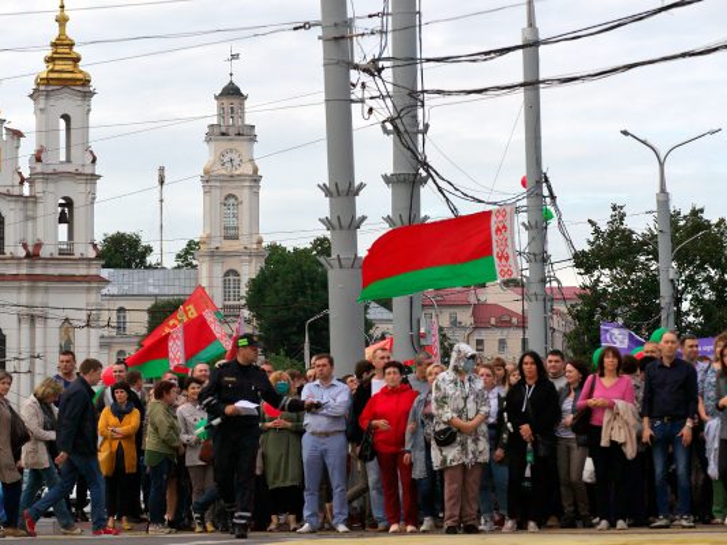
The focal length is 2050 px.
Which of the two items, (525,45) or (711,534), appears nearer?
(711,534)

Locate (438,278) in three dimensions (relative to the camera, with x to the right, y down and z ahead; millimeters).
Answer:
(896, 73, 24500)

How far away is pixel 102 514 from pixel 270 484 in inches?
72.9

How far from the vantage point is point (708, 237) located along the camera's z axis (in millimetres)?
67816

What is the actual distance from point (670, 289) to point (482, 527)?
2261cm

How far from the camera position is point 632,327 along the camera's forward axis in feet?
209

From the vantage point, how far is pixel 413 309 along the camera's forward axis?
25969mm

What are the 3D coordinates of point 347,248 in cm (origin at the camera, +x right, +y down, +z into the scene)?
(-19, -28, 2414)

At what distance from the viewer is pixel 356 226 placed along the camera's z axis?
79.3ft

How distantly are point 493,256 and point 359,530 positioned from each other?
4428 mm

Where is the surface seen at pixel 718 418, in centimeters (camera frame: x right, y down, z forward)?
(340, 141, 1969)

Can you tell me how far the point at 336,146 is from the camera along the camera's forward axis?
78.8ft

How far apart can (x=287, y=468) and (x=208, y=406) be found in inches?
106

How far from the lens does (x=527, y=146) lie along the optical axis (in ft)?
106

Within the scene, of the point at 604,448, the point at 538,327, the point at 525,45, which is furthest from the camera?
the point at 538,327

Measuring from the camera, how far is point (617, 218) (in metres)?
67.2

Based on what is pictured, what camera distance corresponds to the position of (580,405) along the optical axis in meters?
19.7

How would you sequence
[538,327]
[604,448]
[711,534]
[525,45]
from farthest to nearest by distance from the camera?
[538,327] → [525,45] → [604,448] → [711,534]

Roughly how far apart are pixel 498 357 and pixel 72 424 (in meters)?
4.60

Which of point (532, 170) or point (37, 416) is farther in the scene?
point (532, 170)

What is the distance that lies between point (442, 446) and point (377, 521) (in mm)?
1740

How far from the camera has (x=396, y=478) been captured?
20.8 m

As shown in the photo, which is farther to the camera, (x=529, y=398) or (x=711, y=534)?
(x=529, y=398)
